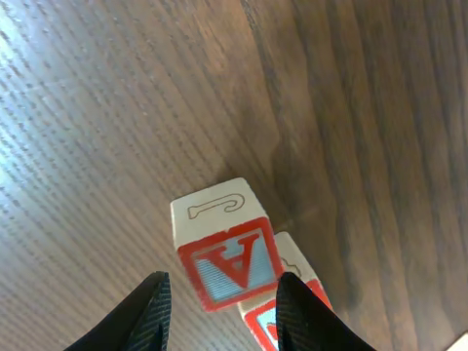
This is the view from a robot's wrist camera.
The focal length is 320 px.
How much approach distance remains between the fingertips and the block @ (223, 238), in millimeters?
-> 8 millimeters
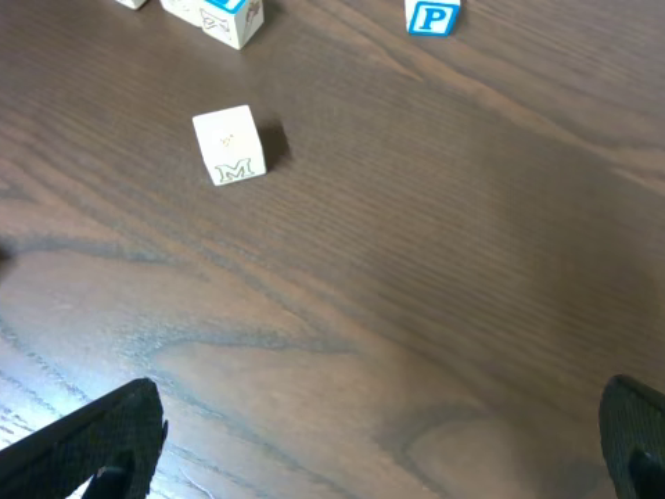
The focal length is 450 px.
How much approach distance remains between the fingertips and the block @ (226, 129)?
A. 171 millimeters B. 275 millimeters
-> A
